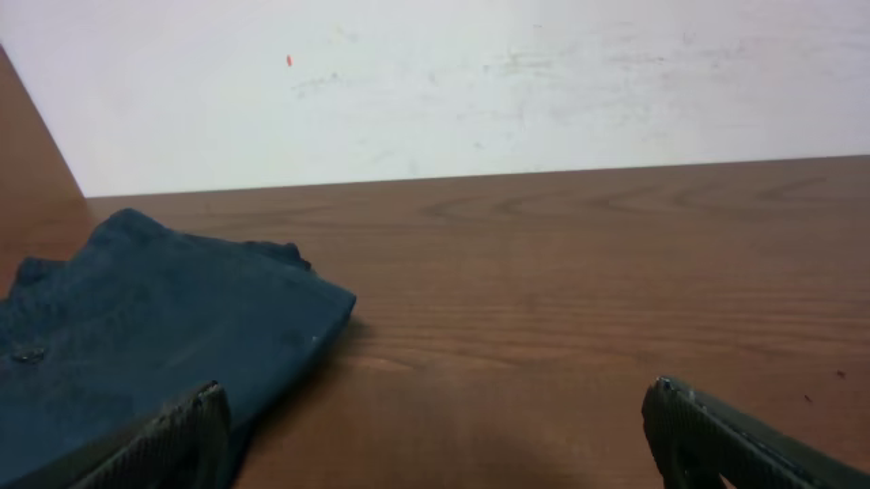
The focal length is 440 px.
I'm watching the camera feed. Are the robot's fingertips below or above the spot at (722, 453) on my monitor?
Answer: Above.
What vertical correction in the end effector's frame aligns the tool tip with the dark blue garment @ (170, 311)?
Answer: 9.4 cm down.
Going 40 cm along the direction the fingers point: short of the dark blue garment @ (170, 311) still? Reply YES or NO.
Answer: NO.
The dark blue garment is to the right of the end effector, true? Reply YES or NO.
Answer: NO.
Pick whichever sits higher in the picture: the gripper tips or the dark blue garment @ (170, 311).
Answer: The dark blue garment @ (170, 311).
